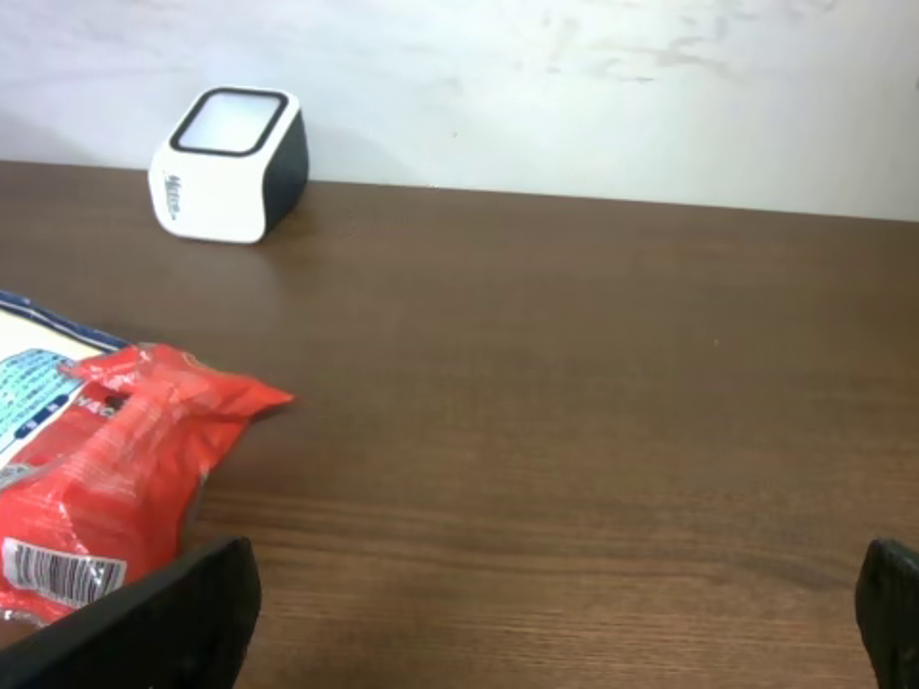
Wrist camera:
Query: Moving forward 50 millimetres along where it's aimed, does the hand stay short of the red packet?
A) No
B) Yes
Result: B
Query: How far sideways must you move the gripper to be aligned with the red packet?
A) left: 176 millimetres
B) right: 176 millimetres
Result: A
